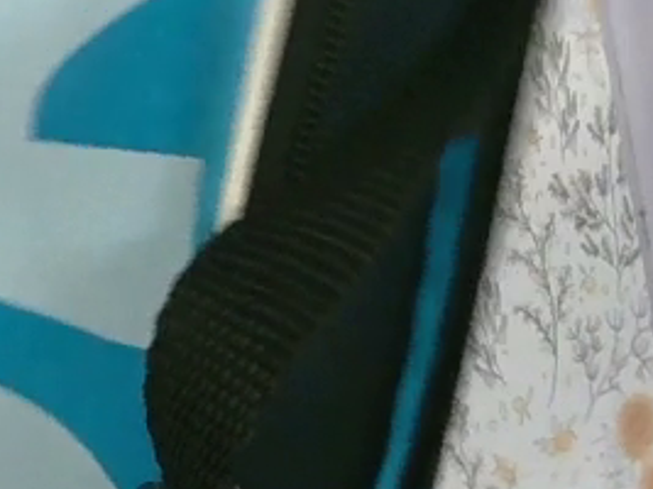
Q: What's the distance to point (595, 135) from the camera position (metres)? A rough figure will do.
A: 0.66 metres from the camera.
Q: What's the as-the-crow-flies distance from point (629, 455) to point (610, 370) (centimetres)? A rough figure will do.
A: roughly 6 centimetres
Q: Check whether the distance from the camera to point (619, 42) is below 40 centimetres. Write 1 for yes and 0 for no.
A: 0
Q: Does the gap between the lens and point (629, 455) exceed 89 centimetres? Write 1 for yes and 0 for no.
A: 0
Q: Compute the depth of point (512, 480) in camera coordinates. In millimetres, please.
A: Maybe 603 millimetres.
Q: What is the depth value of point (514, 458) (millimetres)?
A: Close to 605 millimetres.
